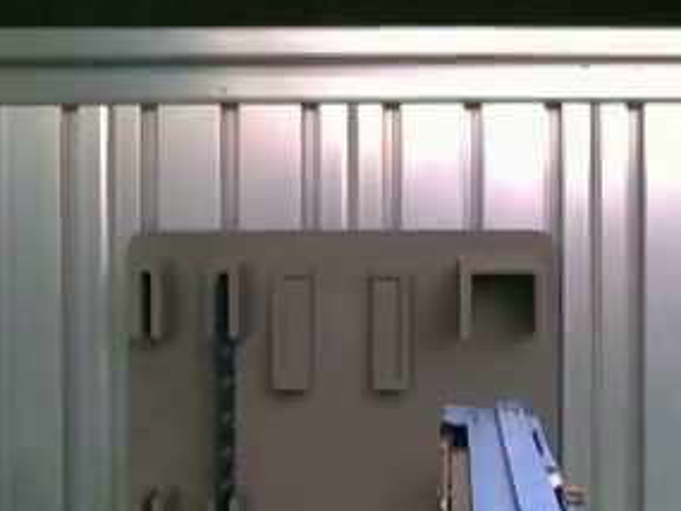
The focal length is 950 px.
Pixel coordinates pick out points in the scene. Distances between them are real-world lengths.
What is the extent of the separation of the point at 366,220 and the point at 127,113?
128mm

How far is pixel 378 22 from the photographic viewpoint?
128.2cm

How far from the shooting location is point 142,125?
0.476 meters

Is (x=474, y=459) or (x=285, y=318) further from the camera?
(x=285, y=318)

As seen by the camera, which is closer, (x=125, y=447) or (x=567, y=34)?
(x=567, y=34)

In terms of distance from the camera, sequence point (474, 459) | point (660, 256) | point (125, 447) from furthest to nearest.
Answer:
point (125, 447)
point (660, 256)
point (474, 459)

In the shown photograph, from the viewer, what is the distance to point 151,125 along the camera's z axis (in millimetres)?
476

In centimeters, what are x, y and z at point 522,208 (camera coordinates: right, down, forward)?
(8.9, -2.3, 45.4)

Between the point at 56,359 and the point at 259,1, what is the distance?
0.910m

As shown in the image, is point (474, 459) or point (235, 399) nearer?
point (474, 459)

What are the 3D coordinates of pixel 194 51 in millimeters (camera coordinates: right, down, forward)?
(-70, -100, 469)

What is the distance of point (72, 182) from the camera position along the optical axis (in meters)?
0.482

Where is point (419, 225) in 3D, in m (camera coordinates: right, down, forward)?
(0.039, -0.015, 0.460)

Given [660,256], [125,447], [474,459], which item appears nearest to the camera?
[474,459]

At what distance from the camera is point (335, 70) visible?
462 millimetres

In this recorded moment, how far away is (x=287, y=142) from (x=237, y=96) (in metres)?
0.033

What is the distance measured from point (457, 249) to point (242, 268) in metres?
0.102

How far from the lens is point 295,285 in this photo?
1.487 feet

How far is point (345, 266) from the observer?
0.454m

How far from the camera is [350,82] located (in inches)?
18.17

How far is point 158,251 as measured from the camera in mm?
466

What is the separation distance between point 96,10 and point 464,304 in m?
1.056

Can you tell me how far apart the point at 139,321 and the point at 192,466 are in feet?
0.255
